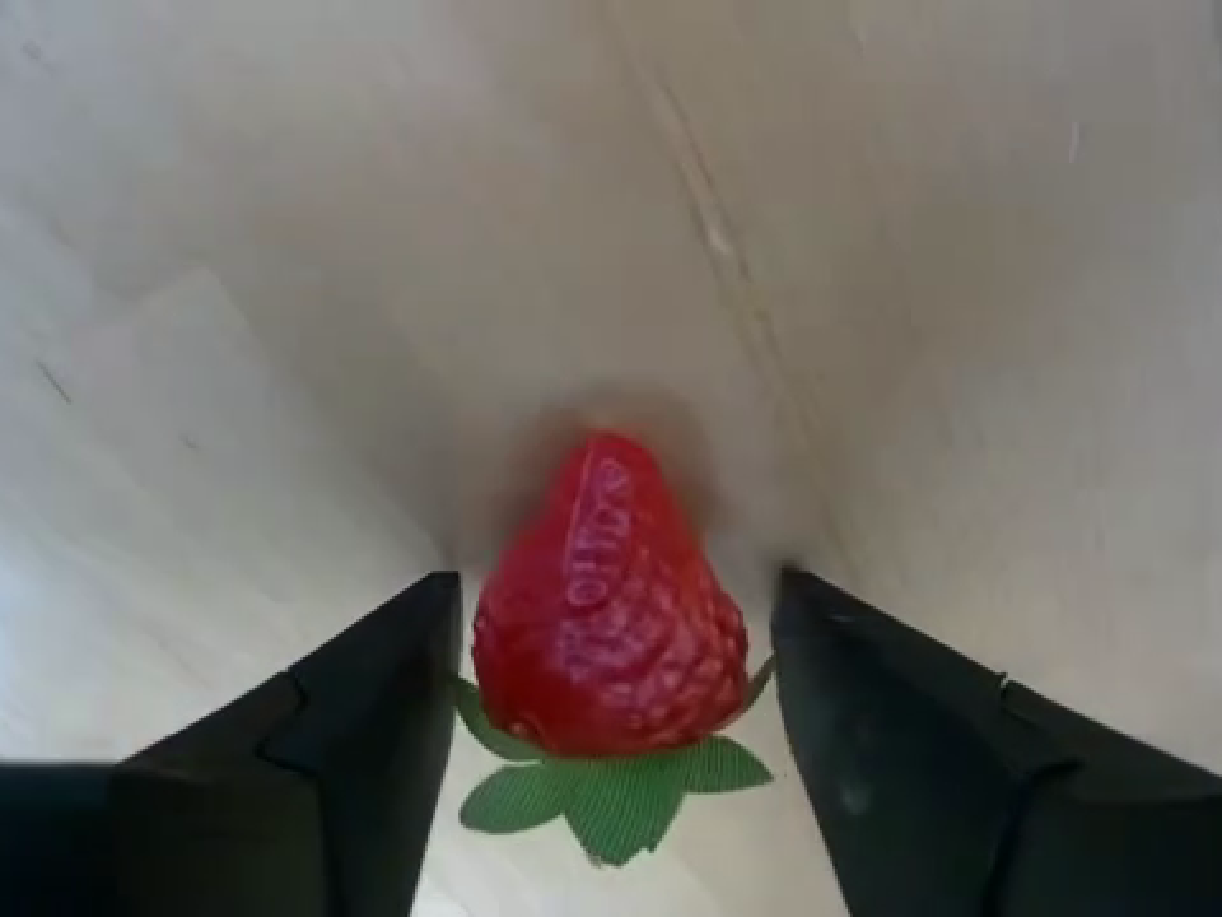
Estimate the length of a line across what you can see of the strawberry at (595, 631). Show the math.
True span: about 2.9 cm
Edge pixels: (534, 519), (659, 747)
Apparent span = sqrt((659 - 534)^2 + (747 - 519)^2) = 260 px
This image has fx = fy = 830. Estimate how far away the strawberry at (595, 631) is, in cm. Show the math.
Distance from the camera = focal length * true span / apparent span = 830 * 2.9 / 260 = 9.3 cm
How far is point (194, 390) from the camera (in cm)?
9.2
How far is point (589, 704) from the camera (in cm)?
8.8
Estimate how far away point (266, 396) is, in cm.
9.2
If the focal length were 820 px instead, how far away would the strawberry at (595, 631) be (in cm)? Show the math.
Distance from the camera = focal length * true span / apparent span = 820 * 2.9 / 260 = 9.1 cm
